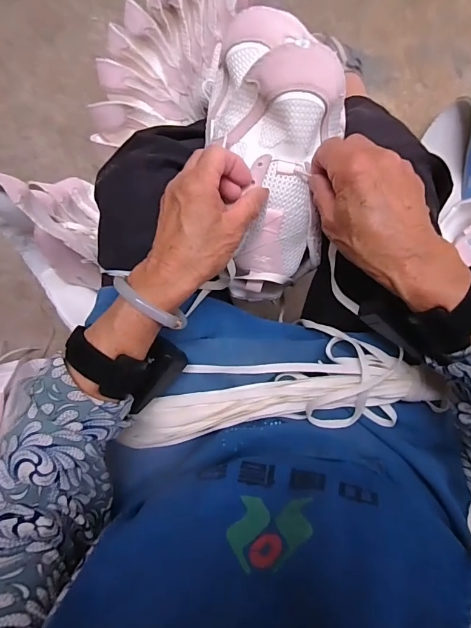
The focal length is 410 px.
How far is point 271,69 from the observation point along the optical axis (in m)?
0.33

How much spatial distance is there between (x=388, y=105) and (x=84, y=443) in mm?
755

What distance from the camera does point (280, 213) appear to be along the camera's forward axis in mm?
365

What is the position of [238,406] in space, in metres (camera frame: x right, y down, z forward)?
(0.003, 0.088, 0.388)

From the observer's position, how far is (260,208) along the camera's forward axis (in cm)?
36.6

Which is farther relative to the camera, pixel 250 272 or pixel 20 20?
pixel 20 20

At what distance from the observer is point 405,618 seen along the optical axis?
23.4cm

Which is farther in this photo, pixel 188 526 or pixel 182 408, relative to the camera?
pixel 182 408

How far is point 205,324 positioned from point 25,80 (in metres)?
0.61

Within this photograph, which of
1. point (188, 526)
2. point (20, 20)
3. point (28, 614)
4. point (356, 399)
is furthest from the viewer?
point (20, 20)

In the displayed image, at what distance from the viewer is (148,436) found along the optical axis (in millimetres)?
395

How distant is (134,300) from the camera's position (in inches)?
12.18

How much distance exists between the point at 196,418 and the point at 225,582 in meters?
0.15

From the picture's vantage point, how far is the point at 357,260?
0.970ft

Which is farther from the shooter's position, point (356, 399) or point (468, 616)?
point (356, 399)

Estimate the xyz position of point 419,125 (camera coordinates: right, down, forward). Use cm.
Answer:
(32.9, -33.8, 74.8)

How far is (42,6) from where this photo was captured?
2.314 feet

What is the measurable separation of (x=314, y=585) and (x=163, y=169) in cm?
35.3

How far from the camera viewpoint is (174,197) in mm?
318

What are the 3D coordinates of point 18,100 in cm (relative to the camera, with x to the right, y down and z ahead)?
(-37.2, -36.5, 71.4)

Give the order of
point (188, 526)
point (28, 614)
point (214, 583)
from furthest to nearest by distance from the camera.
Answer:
point (188, 526)
point (214, 583)
point (28, 614)

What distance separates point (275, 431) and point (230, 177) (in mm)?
236

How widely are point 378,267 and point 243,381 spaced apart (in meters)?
0.18
